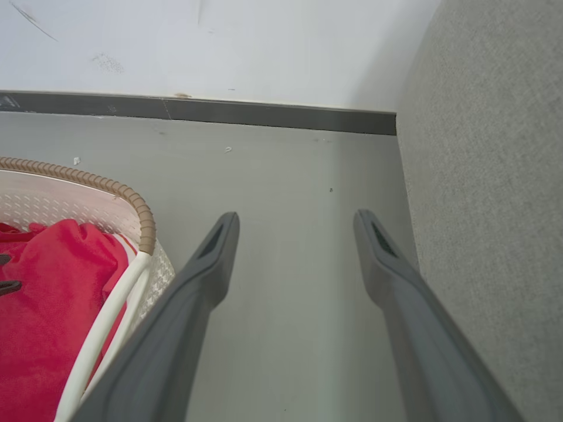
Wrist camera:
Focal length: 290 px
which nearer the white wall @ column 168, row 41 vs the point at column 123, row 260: point at column 123, row 260
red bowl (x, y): not in view
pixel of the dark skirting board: column 256, row 111
